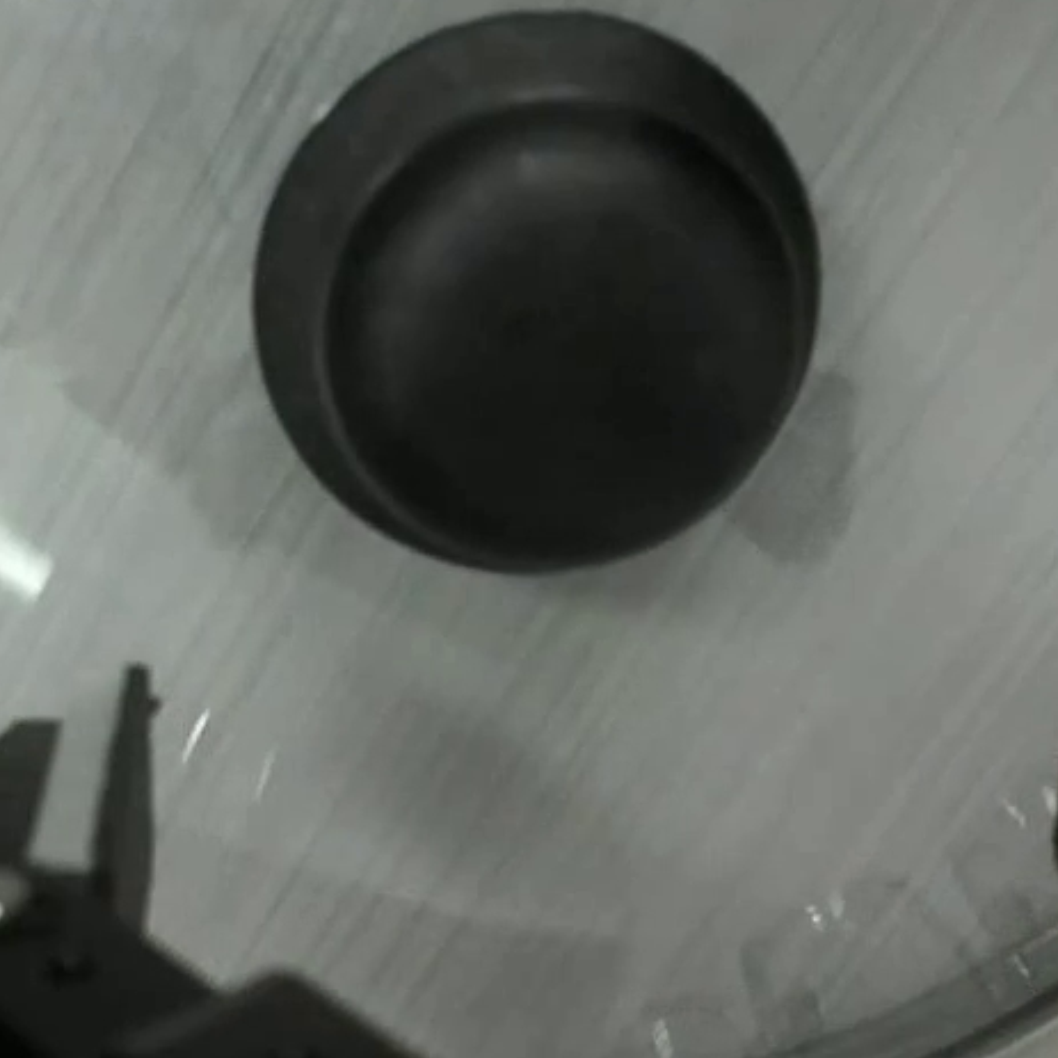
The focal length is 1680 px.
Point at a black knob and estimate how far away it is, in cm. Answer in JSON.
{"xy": [531, 266], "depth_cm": 15.2}
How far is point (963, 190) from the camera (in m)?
0.20
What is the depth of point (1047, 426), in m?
0.21
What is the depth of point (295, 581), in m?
0.22
